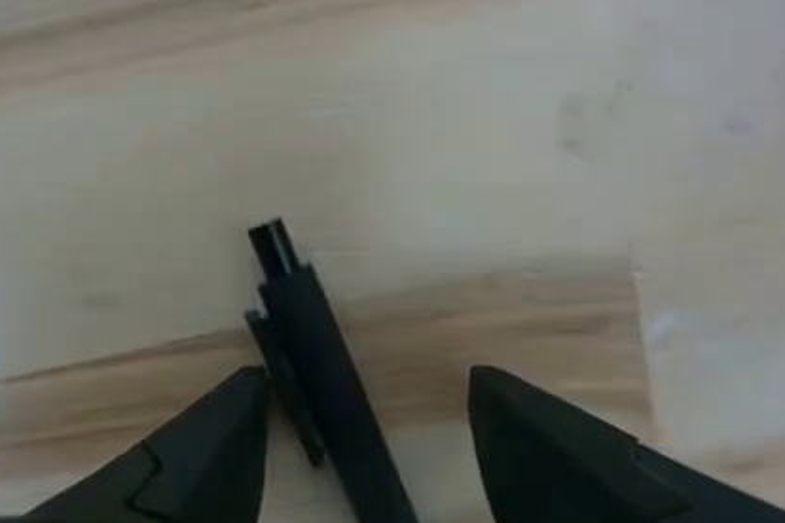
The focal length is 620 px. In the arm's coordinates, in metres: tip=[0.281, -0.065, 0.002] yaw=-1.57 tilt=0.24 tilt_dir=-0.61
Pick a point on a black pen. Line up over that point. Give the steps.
Black pen: at (327, 395)
Spot straight below the gripper: (367, 386)
Error right in the picture ≈ -0.008 m
Error up in the picture ≈ -0.001 m
Picture right, in the arm's axes = (cos(yaw), sin(yaw)) = (cos(-1.57), sin(-1.57)) = (0.001, -1.000)
Picture up, in the arm's axes = (-sin(yaw), cos(yaw)) = (1.000, 0.001)
Move = error right * picture right + error up * picture up = -0.008 * (0.001, -1.000) + (-0.001) * (1.000, 0.001) = (-0.001, 0.008) m
New position = tip + move = (0.281, -0.065) + (-0.001, 0.008) = (0.280, -0.057) m
Length of the move = sqrt((-0.001)^2 + 0.008^2) = 0.008 m
Lined up before the move (within 0.02 m)? 0.008 < 0.02, so yes
